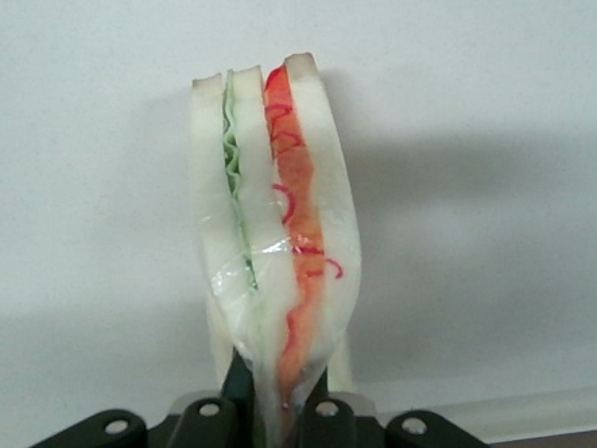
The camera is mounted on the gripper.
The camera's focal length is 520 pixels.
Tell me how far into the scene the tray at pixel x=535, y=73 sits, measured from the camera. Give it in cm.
approx. 22.4 centimeters
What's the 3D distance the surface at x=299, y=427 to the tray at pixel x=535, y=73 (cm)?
approx. 18.8 centimeters
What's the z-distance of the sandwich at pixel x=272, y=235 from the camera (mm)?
approx. 155 millimeters
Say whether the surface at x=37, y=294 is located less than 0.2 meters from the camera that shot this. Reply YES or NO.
NO
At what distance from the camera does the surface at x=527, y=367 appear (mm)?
approx. 270 millimeters
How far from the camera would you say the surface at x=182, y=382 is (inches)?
approx. 10.7 inches
